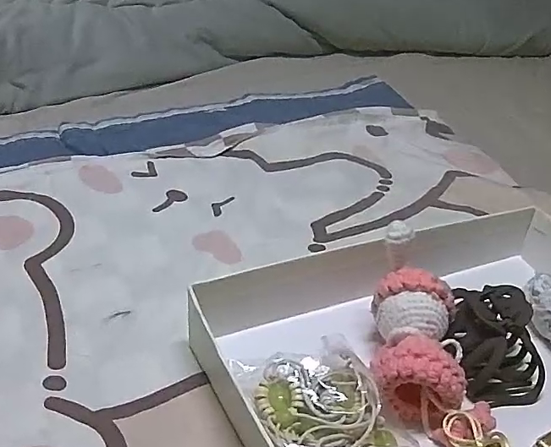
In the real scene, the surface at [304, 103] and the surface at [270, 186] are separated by 195mm, point to point.
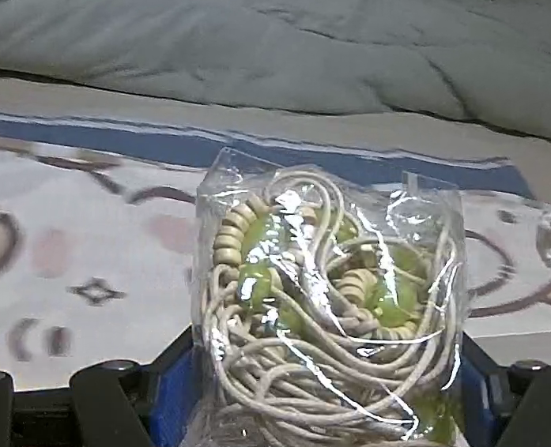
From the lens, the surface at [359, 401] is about 130mm away.
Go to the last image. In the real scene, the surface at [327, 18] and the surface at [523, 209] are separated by 362mm, point to point.
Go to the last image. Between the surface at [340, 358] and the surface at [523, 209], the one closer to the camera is the surface at [340, 358].
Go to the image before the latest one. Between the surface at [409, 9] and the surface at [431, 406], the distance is 730mm.
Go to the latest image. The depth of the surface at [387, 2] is 810mm.
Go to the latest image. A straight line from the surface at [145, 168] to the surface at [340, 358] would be 429mm long.
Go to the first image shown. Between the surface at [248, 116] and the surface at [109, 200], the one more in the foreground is the surface at [109, 200].
